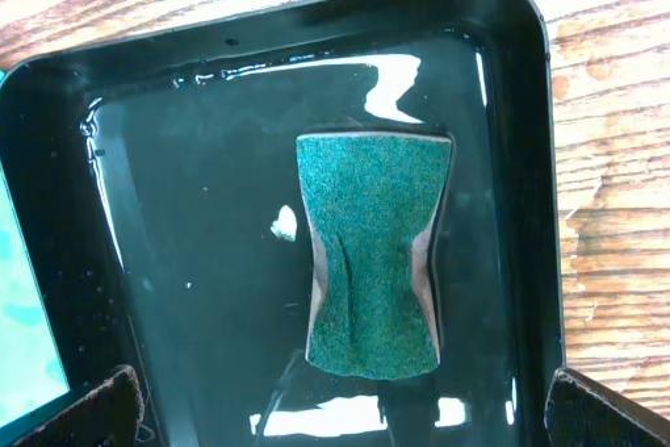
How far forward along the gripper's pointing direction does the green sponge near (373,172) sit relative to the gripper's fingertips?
73 millimeters.
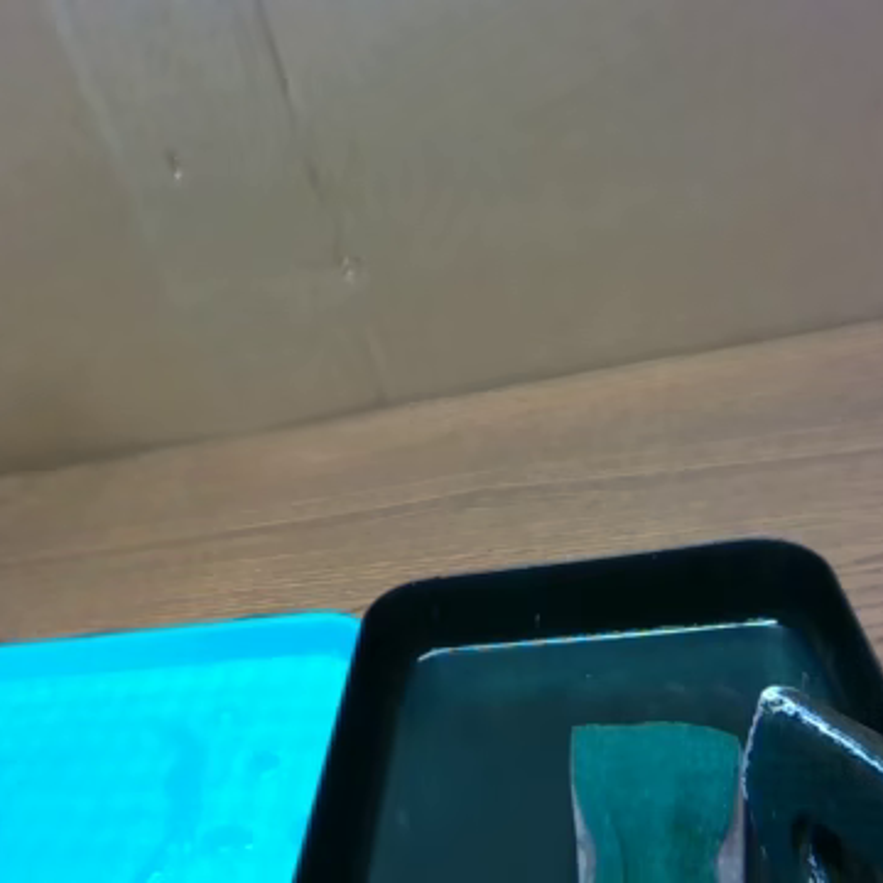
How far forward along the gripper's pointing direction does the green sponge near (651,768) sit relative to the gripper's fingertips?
115 millimeters.
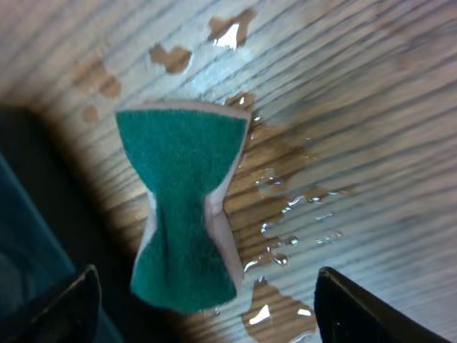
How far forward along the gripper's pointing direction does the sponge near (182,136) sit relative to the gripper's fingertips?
46 millimeters.
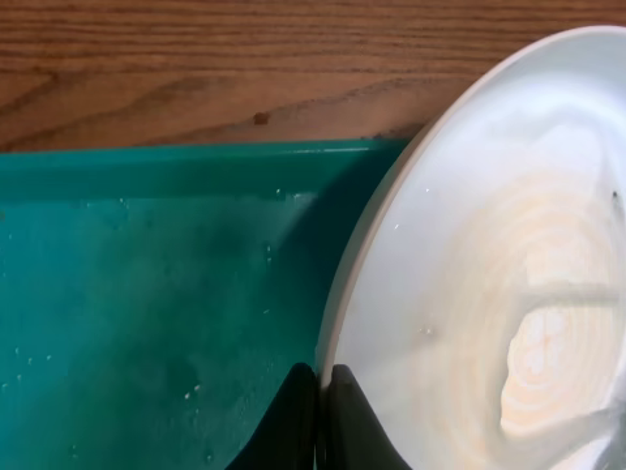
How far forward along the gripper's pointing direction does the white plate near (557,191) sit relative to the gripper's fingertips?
55 millimeters.
